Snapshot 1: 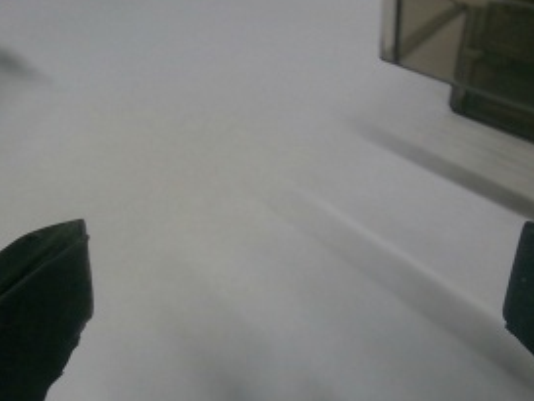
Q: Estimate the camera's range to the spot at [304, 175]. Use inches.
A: 8.7
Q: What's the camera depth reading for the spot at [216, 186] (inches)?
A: 8.8
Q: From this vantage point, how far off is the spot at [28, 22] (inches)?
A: 16.5
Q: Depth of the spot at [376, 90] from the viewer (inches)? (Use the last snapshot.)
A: 10.4
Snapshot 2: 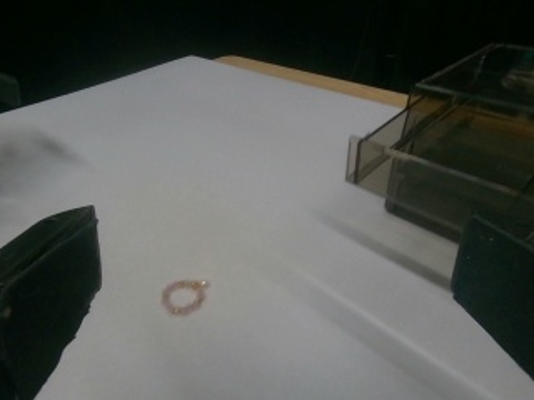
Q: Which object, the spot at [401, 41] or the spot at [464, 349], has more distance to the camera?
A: spot at [401, 41]
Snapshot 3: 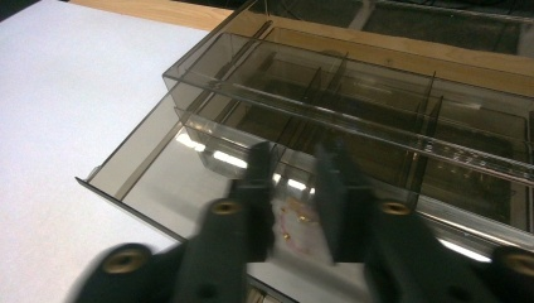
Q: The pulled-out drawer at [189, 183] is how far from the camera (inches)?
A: 9.5
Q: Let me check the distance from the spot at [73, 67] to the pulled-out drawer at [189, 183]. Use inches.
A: 10.7
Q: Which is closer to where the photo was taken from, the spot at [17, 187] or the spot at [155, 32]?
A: spot at [17, 187]
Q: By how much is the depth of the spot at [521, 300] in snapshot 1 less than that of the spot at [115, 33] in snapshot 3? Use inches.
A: 13.1
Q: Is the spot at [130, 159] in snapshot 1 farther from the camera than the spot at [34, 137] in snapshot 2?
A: no
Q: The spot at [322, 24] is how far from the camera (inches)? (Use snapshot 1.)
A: 13.0
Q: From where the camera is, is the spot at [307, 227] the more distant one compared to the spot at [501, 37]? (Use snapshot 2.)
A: no
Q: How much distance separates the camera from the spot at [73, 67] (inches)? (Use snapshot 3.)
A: 14.5
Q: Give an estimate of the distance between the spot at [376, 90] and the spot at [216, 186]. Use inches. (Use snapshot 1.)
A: 4.6
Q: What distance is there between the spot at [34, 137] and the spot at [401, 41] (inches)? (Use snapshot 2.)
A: 62.3
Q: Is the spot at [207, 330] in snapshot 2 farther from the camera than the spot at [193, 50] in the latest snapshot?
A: yes
